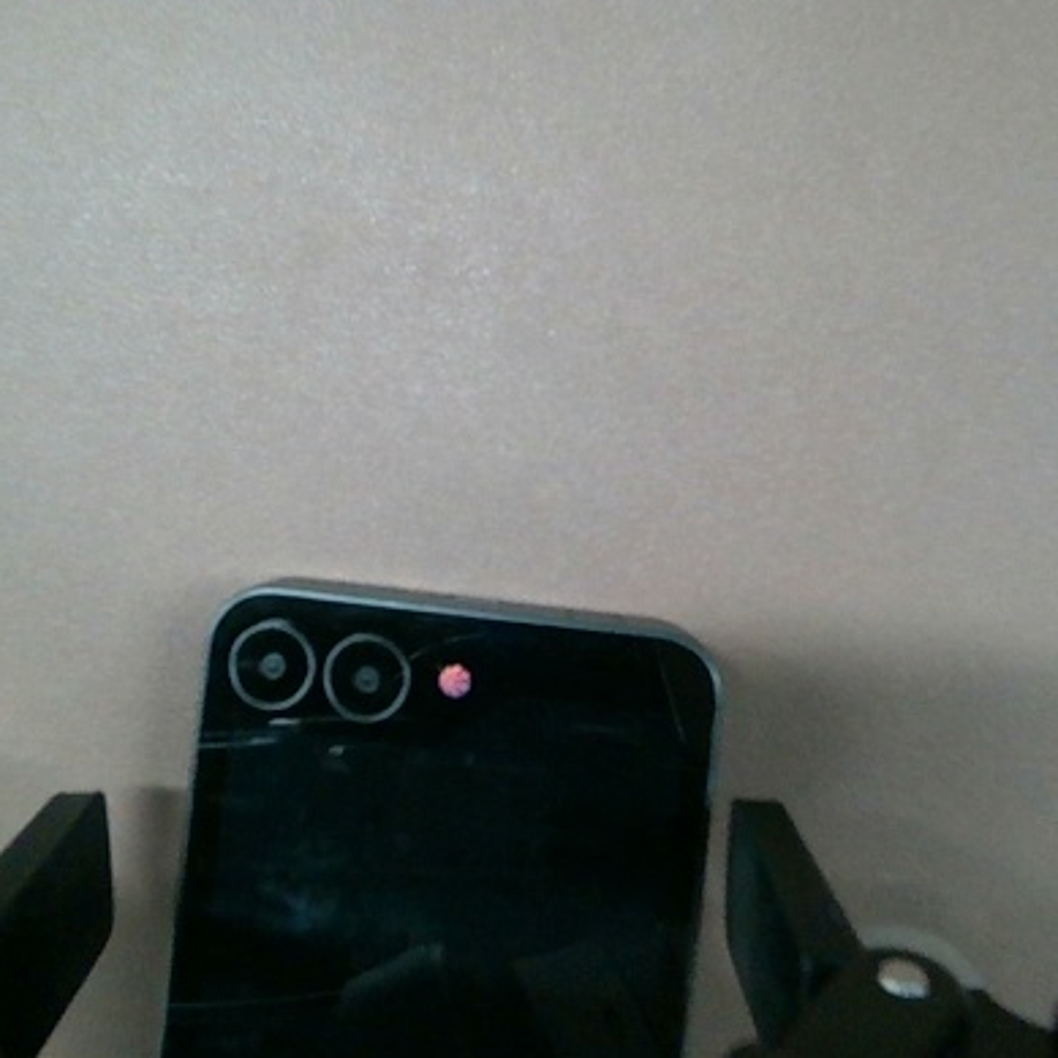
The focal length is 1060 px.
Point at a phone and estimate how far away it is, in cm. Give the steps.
Position in the image: (441, 888)
Endpoints: (189, 830), (699, 887)
Apparent size = √((699 − 189)² + (887 − 830)²) = 513 px
True size ≈ 7.1 cm
Depth = focal length × true size ÷ apparent size = 1060 × 7.1 ÷ 513 = 14.7 cm
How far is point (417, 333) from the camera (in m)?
0.162
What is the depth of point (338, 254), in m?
0.163
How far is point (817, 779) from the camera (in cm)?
15.6
